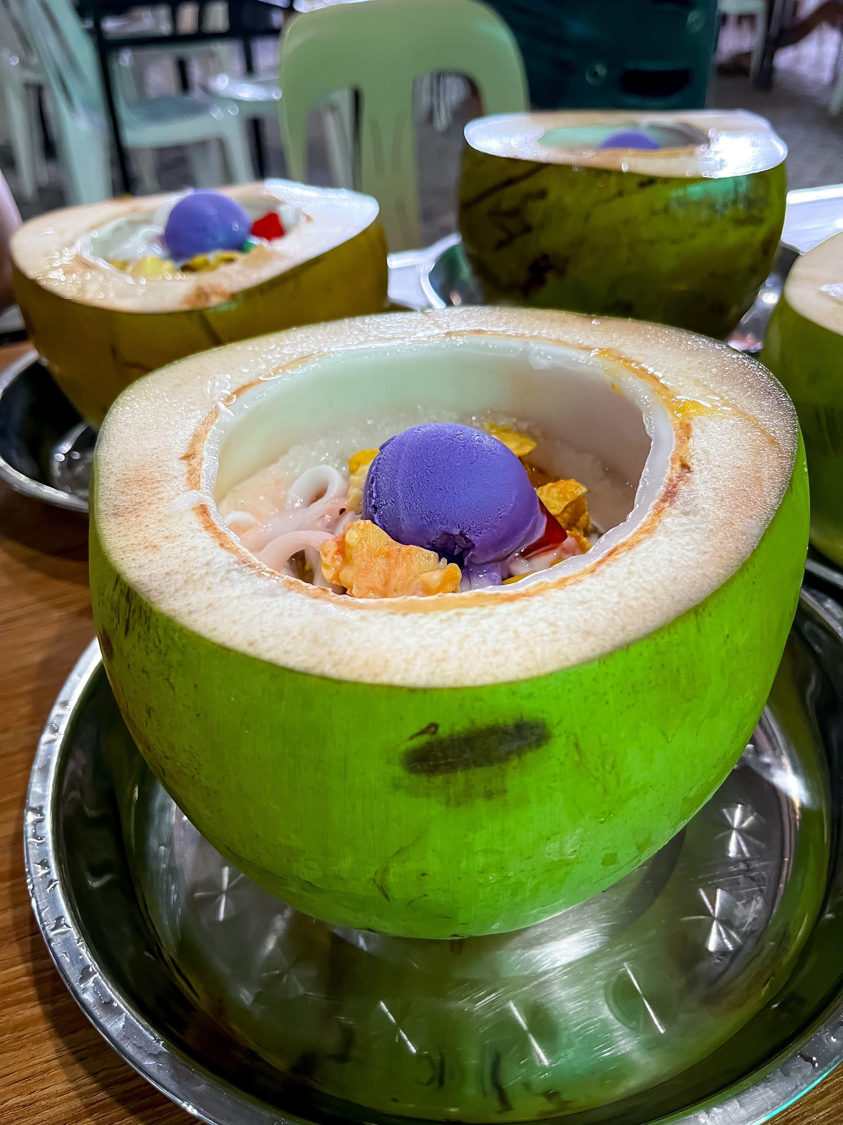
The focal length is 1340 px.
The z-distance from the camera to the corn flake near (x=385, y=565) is 34.8 cm.
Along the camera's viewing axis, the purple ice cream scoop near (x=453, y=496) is 35.6 cm out.
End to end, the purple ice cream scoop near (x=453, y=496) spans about 4.8 cm.
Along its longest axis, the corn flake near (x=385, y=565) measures 3.7 cm.
